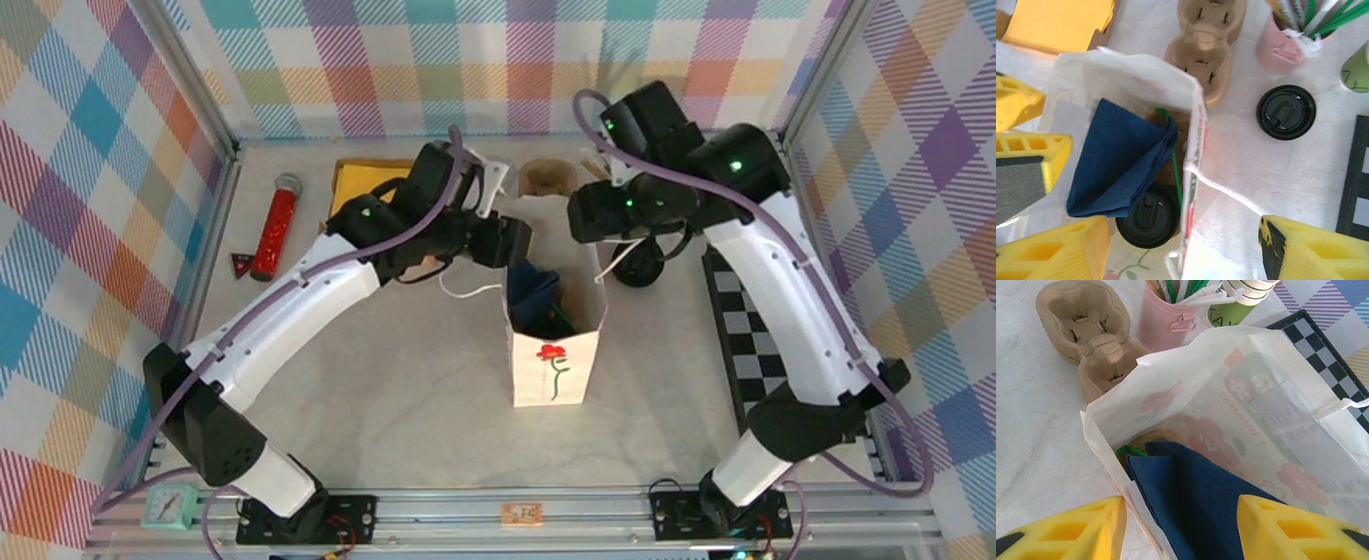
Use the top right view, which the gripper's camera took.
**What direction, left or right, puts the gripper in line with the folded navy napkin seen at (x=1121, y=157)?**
Left.

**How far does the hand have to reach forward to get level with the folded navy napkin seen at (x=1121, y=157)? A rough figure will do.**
Around 0.17 metres.

